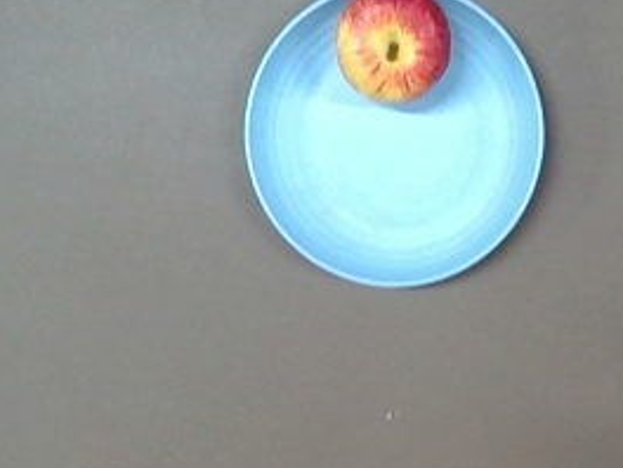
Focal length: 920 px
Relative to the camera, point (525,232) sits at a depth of 618 millimetres.
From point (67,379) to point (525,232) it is 350 millimetres.
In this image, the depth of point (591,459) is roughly 615 millimetres.
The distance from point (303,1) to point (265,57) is 50 millimetres.
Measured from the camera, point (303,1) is 644 millimetres away.
